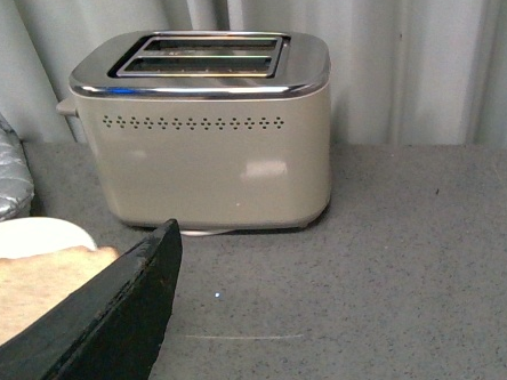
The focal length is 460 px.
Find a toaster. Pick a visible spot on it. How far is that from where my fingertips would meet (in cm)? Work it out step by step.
Where the fingertips would meet: at (357, 232), depth: about 10.0 cm
Toaster: at (208, 123), depth: about 42.1 cm
Forward = object depth - fingertip depth = 42.1 - 10.0 = 32.1 cm
Right of the fingertips: about -11.3 cm
Down from the fingertips: about -2.8 cm
Distance = sqrt(forward^2 + right^2 + down^2) = sqrt(32.1^2 + (-11.3)^2 + (-2.8)^2) = 34.1 cm
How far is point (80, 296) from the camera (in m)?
0.073
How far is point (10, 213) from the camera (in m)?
0.482
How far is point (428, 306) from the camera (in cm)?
42.0
